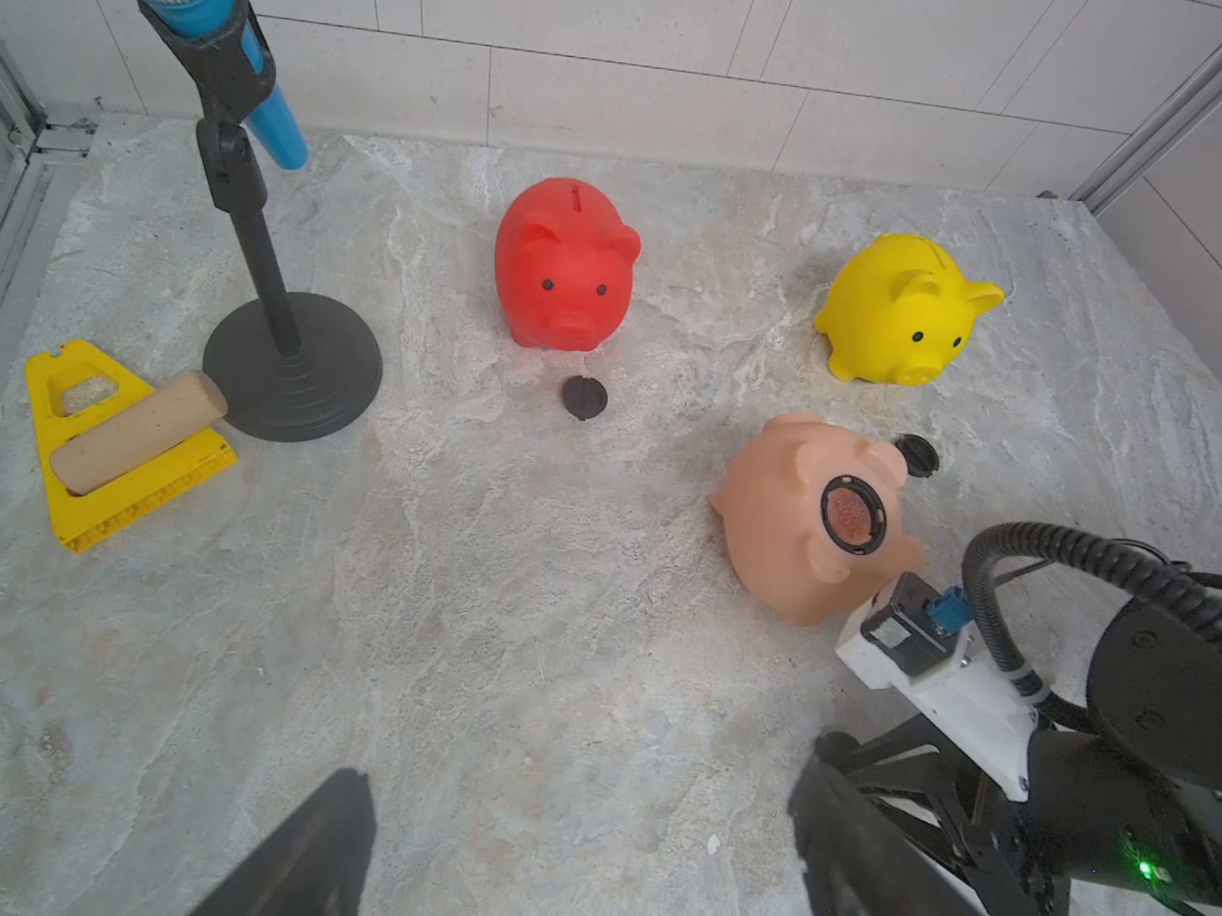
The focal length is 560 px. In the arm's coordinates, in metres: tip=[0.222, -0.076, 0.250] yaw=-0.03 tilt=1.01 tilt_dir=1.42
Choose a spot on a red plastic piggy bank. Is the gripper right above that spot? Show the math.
Red plastic piggy bank: pixel (564, 244)
Spot straight below the gripper: (497, 808)
Offset right in the picture ≈ 0.012 m
Offset up in the picture ≈ 0.300 m
Picture right, in the arm's axes = (cos(yaw), sin(yaw)) = (cos(-0.03), sin(-0.03)) = (1.000, -0.030)
Picture up, in the arm's axes = (-sin(yaw), cos(yaw)) = (0.030, 1.000)
Move = offset right * picture right + offset up * picture up = 0.012 * (1.000, -0.030) + 0.300 * (0.030, 1.000) = (0.021, 0.300) m
Target = tip + move = (0.222, -0.076) + (0.021, 0.300) = (0.243, 0.224) m
Distance to move = sqrt(0.021^2 + 0.300^2) = 0.301 m
Lined up (within 0.02 m)? 0.301 >= 0.02, so no
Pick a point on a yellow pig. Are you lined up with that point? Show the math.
Yellow pig: pixel (899, 313)
Spot straight below the gripper: (497, 808)
Offset right in the picture ≈ 0.275 m
Offset up in the picture ≈ 0.307 m
Picture right, in the arm's axes = (cos(yaw), sin(yaw)) = (cos(-0.03), sin(-0.03)) = (1.000, -0.030)
Picture up, in the arm's axes = (-sin(yaw), cos(yaw)) = (0.030, 1.000)
Move = offset right * picture right + offset up * picture up = 0.275 * (1.000, -0.030) + 0.307 * (0.030, 1.000) = (0.284, 0.299) m
Target = tip + move = (0.222, -0.076) + (0.284, 0.299) = (0.506, 0.223) m
Distance to move = sqrt(0.284^2 + 0.299^2) = 0.412 m
Lined up (within 0.02 m)? 0.412 >= 0.02, so no
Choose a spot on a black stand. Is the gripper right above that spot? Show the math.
Black stand: pixel (290, 355)
Spot straight below the gripper: (497, 808)
Offset right in the picture ≈ -0.157 m
Offset up in the picture ≈ 0.242 m
Picture right, in the arm's axes = (cos(yaw), sin(yaw)) = (cos(-0.03), sin(-0.03)) = (1.000, -0.030)
Picture up, in the arm's axes = (-sin(yaw), cos(yaw)) = (0.030, 1.000)
Move = offset right * picture right + offset up * picture up = -0.157 * (1.000, -0.030) + 0.242 * (0.030, 1.000) = (-0.150, 0.247) m
Target = tip + move = (0.222, -0.076) + (-0.150, 0.247) = (0.072, 0.171) m
Distance to move = sqrt((-0.150)^2 + 0.247^2) = 0.289 m
Lined up (within 0.02 m)? 0.289 >= 0.02, so no
